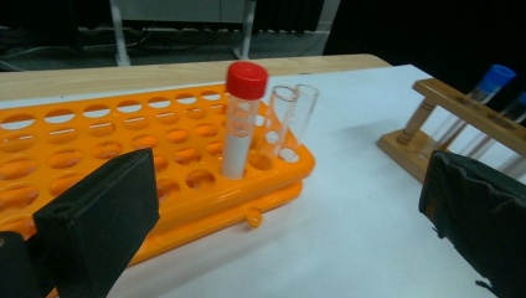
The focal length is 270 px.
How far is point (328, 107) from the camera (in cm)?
36.1
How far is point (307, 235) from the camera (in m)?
0.208
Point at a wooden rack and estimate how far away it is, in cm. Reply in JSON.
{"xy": [402, 143], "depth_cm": 30.1}
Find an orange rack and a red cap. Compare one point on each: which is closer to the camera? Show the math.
Orange rack: at (61, 138), depth ≈ 17.5 cm
Red cap: at (247, 77), depth ≈ 12.7 cm
Depths: 12.7 < 17.5
Closer to the camera: red cap
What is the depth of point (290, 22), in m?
2.381
